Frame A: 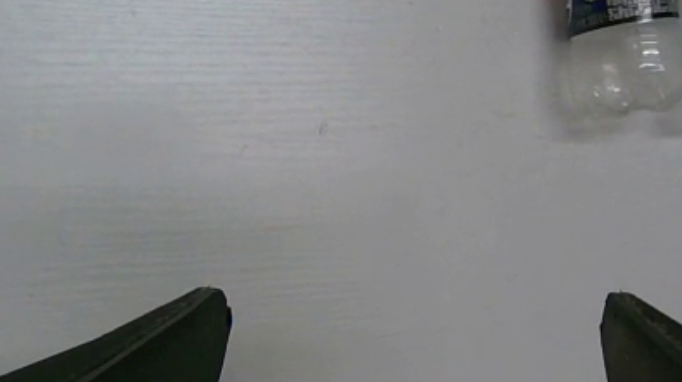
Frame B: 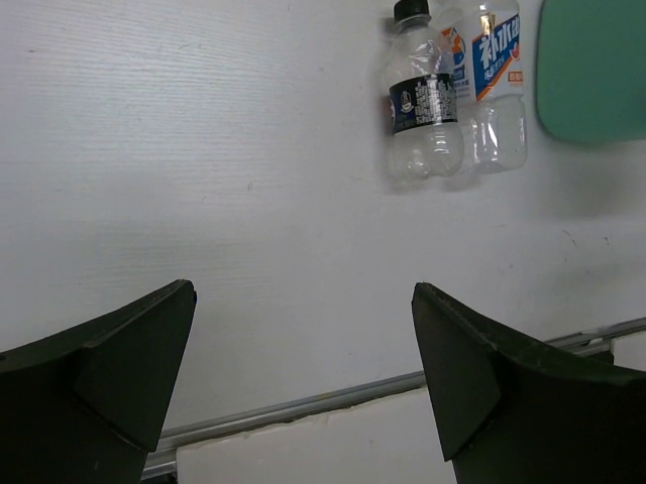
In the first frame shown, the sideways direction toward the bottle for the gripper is right.
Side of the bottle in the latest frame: right.
